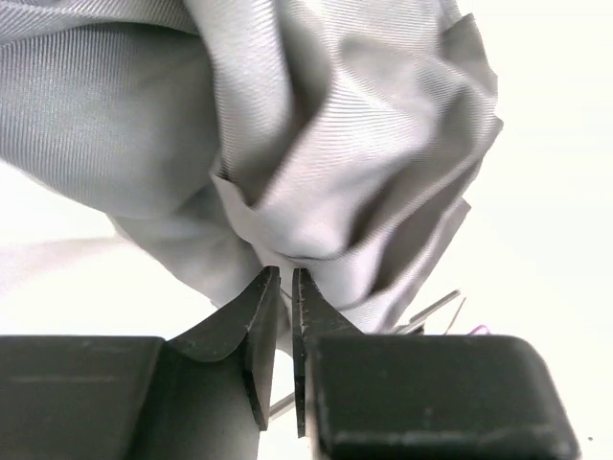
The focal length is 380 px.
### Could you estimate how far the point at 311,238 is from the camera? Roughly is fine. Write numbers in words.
fourteen centimetres

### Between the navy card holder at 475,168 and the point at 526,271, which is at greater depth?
can't see any navy card holder

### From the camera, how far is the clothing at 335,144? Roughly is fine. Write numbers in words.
twelve centimetres

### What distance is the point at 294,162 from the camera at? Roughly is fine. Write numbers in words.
twelve centimetres

